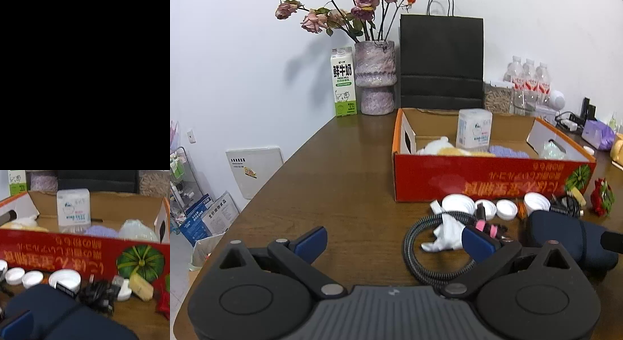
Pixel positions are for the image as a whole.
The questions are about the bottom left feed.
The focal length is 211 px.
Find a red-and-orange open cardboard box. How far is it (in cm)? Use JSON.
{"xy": [74, 253], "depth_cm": 27.1}
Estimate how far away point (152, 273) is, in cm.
26.3
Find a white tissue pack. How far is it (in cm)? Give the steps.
Location: (73, 210)
Opposite edges: (57, 211), (90, 210)
Size in the image = √((90 - 57)² + (211 - 210)²) = 33 px
True size ≈ 6.5 cm
Depth = focal length × true size / size in the image = 211 × 6.5 / 33 = 41.6 cm
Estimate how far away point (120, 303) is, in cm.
25.6
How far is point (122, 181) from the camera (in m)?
0.622
